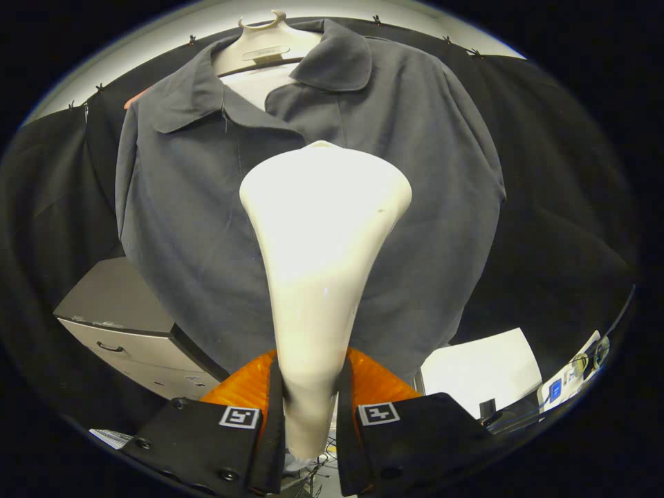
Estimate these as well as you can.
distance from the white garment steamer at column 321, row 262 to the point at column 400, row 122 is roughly 17.0 centimeters
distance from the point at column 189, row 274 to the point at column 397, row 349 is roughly 30.6 centimeters
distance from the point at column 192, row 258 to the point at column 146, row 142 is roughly 16.0 centimeters
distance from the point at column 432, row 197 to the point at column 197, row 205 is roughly 23.0 centimeters
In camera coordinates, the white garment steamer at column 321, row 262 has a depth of 10.2 centimeters.
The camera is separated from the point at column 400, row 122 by 16.9 centimeters.
